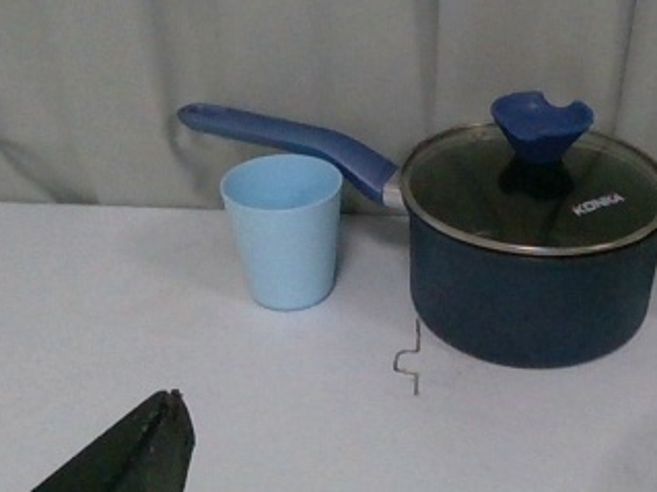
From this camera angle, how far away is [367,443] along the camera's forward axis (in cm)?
45.3

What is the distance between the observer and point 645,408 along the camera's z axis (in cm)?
46.0

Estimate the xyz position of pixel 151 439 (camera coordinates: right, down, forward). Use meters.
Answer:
(-0.019, 0.021, 0.092)

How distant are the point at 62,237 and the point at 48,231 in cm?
1.6

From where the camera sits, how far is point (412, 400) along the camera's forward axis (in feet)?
1.57

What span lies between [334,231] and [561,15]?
206 mm

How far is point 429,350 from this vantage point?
516mm

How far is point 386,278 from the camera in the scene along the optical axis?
0.58 m

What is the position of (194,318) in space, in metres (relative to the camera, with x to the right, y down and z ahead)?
(-0.087, 0.047, 0.560)

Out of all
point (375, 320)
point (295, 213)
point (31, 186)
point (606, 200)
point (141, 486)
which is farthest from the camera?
point (31, 186)

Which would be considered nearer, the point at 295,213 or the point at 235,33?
the point at 295,213

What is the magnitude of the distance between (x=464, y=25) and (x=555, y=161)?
0.11 meters

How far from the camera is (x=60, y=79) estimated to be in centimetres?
60.1

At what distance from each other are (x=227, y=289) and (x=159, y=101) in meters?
0.14

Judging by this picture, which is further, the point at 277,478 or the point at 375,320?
the point at 375,320

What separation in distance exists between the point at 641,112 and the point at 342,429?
299 millimetres

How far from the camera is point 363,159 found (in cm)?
55.6

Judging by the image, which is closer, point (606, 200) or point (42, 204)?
point (606, 200)

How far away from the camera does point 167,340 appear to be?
1.777 feet

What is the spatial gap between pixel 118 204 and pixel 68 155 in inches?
2.10

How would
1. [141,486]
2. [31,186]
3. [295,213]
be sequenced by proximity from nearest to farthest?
[141,486] < [295,213] < [31,186]

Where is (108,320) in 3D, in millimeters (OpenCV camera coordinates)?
(-143, 48, 564)

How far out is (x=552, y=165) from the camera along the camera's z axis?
0.51 m
